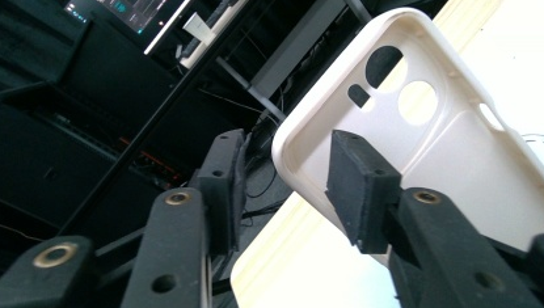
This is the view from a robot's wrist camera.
What's the depth to point <88, 15>? Answer in feet. Leave out the unit.
3.9
What's the depth to the lit screen @ <127, 12>? Answer in feet. Leave out the unit.
4.0
What's the depth to point <134, 74>? Answer in feet. Leave out the unit.
4.3
What's the depth to point <105, 64>? Answer in feet. Leave out the unit.
4.2
